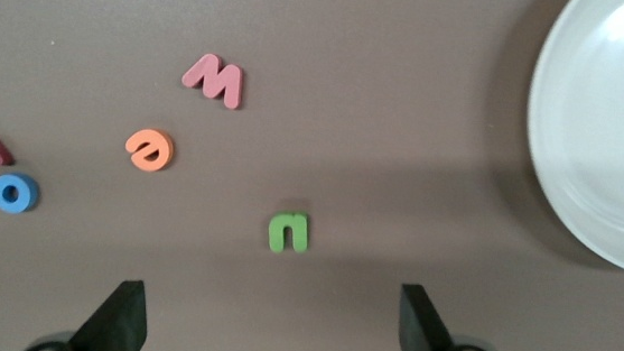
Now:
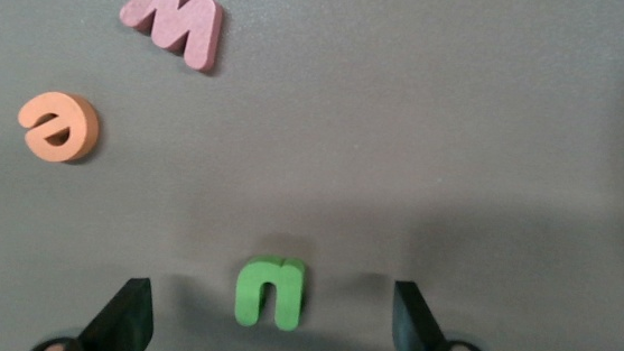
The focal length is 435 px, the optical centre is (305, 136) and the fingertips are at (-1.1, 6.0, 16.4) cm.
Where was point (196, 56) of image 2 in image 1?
[231, 101]
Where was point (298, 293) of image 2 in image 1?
[305, 230]
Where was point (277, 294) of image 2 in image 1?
[292, 232]
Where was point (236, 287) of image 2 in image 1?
[269, 231]
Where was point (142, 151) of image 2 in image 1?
[202, 159]
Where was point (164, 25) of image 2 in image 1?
[209, 84]
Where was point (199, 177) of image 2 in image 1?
[239, 170]
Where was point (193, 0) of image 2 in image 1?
[226, 68]
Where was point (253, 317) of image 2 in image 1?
[280, 247]
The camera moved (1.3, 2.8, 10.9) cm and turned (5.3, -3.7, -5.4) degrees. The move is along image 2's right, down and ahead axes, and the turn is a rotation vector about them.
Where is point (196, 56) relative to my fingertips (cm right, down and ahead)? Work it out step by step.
Match in image 1: (231, 101)
Lens distortion: small
With the camera's turn undone = (231, 101) rotated by (-5.3, 3.7, 5.4) degrees = (262, 136)
Parallax in y = 136 - 56 = 80 px
Pixels from centre = 136 - 136 = 0 px
Depth = (focal length * move down - pixels from centre * move ahead) / parallax = (435 * 2.8 - 0 * 10.9) / 80 = (1218 - 0) / 80 = 1218 / 80 = 15.2 cm
Right of the camera = (x - centre x) * depth / focal length = (196 - 305) * 15.2 / 435 = -3.8 cm
Down from the camera = (y - centre y) * depth / focal length = (56 - 136) * 15.2 / 435 = -2.8 cm
Offset = (right, down, depth) - fingertips = (-3.8, -2.8, 15.2) - (-1.1, 6.0, 16.4) = (-2.7, -8.8, -1.2) cm
Would closing now pinch that exact spot? no
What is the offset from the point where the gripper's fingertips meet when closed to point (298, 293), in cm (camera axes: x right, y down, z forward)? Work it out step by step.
Match in image 1: (305, 230)
Lens distortion: small
With the camera's turn undone = (305, 230) rotated by (-5.3, 3.7, 5.4) degrees = (322, 274)
Parallax in x = 322 - 298 = 24 px
Pixels from centre = 322 - 305 = 17 px
Depth = (focal length * move right - pixels from centre * move ahead) / parallax = (435 * 1.3 - 17 * 10.9) / 24 = (565.5 - 185.3) / 24 = 380.2 / 24 = 15.8 cm
Right of the camera = (x - centre x) * depth / focal length = (298 - 305) * 15.8 / 435 = -0.3 cm
Down from the camera = (y - centre y) * depth / focal length = (293 - 136) * 15.8 / 435 = 5.7 cm
Offset = (right, down, depth) - fingertips = (-0.3, 5.7, 15.8) - (-1.1, 6.0, 16.4) = (0.8, -0.3, -0.6) cm
Would closing now pinch that exact spot? yes
